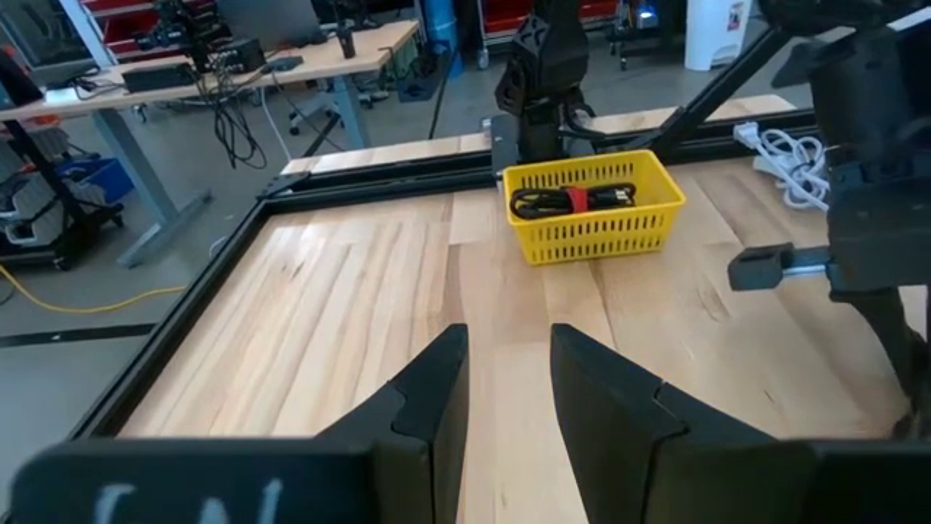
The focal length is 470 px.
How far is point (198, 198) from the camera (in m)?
2.844
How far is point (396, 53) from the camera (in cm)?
181.5
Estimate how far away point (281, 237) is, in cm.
57.3
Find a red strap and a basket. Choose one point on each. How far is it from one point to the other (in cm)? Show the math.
Red strap: at (576, 194), depth ≈ 43.3 cm
Basket: at (613, 232), depth ≈ 41.9 cm
Difference in the image plane ≈ 4.6 cm
Depth difference = 43.3 - 41.9 = 1.4 cm
Straight-line distance = sqrt(difference in the image plane^2 + depth difference^2) = sqrt(4.6^2 + 1.4^2) = 4.8 cm
